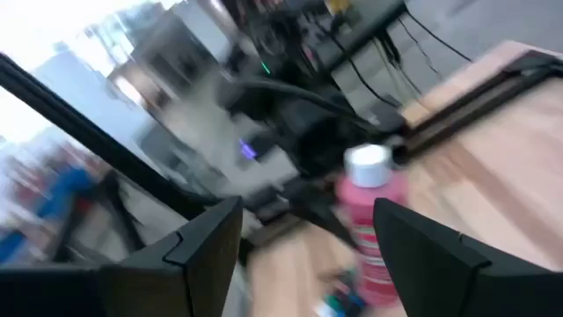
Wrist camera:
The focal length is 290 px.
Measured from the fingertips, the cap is 4.5 in away.
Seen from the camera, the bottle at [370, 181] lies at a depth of 8.2 in.
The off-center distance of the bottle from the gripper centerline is 2.1 in right.
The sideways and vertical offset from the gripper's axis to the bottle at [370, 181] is 2.1 in right and 1.3 in down.
